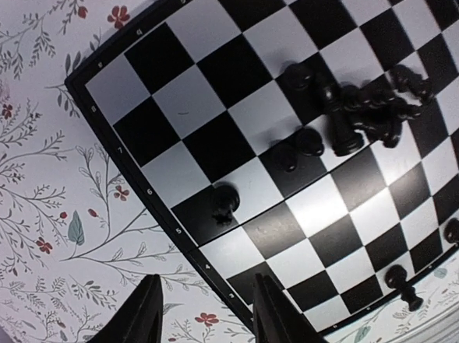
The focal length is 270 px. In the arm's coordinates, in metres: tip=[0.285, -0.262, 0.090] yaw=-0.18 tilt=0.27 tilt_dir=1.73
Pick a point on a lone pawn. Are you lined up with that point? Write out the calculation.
Lone pawn: at (224, 200)
Going straight down, the gripper lands at: (219, 215)
Error right in the image ≈ 0.005 m
Error up in the image ≈ 0.014 m
Image right, in the arm's axes = (cos(yaw), sin(yaw)) = (cos(-0.18), sin(-0.18)) = (0.984, -0.179)
Image up, in the arm's axes = (-sin(yaw), cos(yaw)) = (0.179, 0.984)
Move = error right × image right + error up × image up = 0.005 × (0.984, -0.179) + 0.014 × (0.179, 0.984) = (0.007, 0.013) m
Target = tip + move = (0.285, -0.262) + (0.007, 0.013) = (0.292, -0.249) m
Length of the move = √(0.007² + 0.013²) = 0.015 m
Lined up (within 0.02 m)? 0.015 < 0.02, so yes
